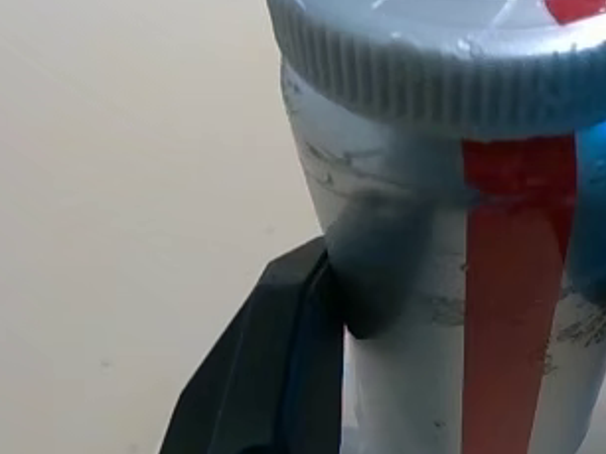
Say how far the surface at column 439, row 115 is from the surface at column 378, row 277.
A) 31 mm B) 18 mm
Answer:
A
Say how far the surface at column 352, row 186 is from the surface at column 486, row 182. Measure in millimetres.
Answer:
17 mm
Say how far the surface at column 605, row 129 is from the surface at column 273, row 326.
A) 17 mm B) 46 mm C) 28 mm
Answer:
B
